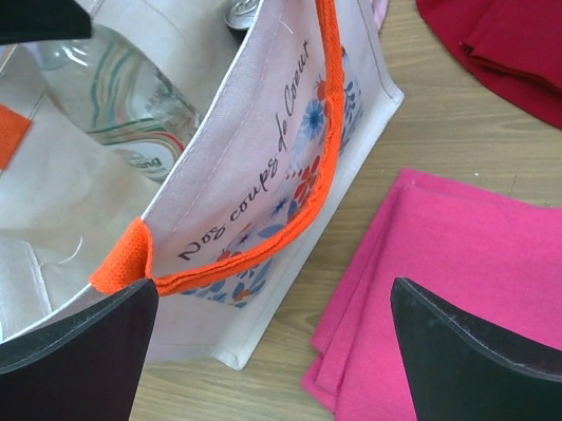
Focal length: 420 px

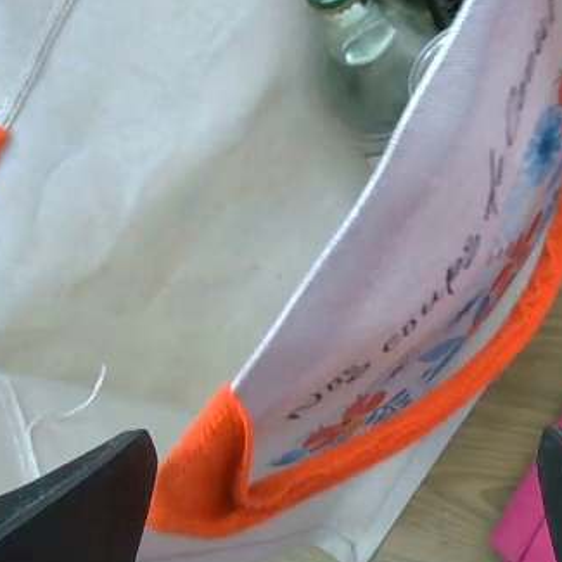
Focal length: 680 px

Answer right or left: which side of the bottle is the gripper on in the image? left
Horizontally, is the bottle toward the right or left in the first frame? left
